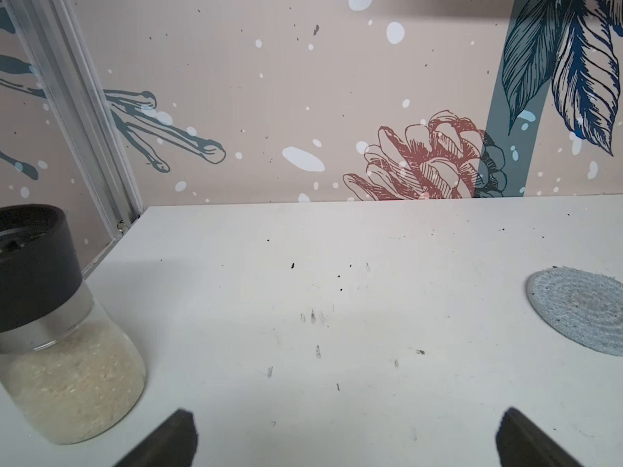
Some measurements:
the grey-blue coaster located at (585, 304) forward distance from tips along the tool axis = 17.5 cm
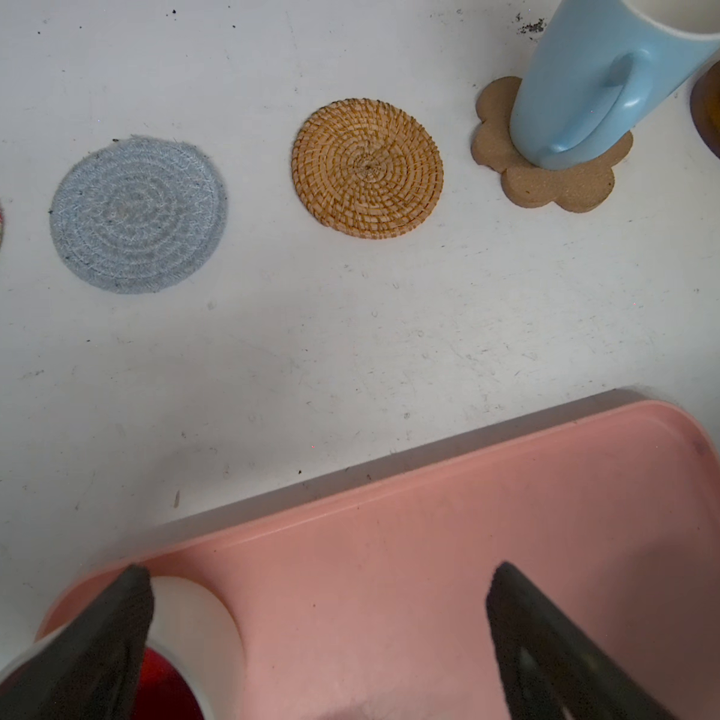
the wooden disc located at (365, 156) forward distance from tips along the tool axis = 25.0 cm
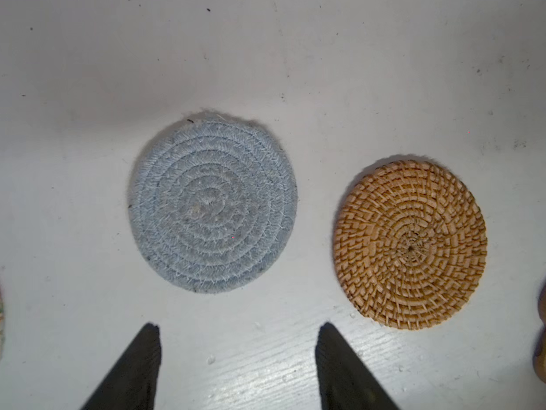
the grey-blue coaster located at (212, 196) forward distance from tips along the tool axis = 10.2 cm
